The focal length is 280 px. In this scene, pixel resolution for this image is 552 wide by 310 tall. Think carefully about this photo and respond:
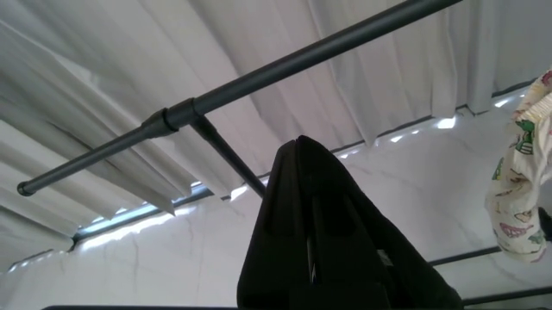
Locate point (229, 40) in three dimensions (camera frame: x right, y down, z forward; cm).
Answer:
(-18.3, -46.9, 113.1)

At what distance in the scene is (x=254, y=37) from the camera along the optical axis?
1.139 metres

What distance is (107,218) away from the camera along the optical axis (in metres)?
2.029

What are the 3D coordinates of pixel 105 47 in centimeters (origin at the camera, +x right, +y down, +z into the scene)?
(-67.0, -43.0, 109.5)

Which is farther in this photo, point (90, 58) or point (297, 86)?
point (297, 86)

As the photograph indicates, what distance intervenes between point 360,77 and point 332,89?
142mm

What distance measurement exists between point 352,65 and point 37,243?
256.3cm

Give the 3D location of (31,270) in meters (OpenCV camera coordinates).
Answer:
(-1.945, 0.914, 2.211)

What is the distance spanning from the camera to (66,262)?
6.857ft

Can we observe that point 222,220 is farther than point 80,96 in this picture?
Yes

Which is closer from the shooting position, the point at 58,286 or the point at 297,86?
the point at 297,86

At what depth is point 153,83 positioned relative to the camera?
4.098ft

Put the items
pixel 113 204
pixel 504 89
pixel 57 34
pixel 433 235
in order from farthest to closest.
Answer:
pixel 113 204
pixel 504 89
pixel 433 235
pixel 57 34

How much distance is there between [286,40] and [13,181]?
1.791m

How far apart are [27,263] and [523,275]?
322.9 centimetres

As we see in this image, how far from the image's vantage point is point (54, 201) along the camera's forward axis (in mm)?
1855

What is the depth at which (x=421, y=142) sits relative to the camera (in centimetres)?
145.7

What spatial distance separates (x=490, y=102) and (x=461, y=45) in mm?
361

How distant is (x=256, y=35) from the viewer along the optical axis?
3.717 ft

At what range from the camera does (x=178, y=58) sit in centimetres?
116.8

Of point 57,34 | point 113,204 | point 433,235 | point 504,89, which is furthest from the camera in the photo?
point 113,204

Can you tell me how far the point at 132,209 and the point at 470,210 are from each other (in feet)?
6.628

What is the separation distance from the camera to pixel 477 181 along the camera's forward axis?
4.034 feet
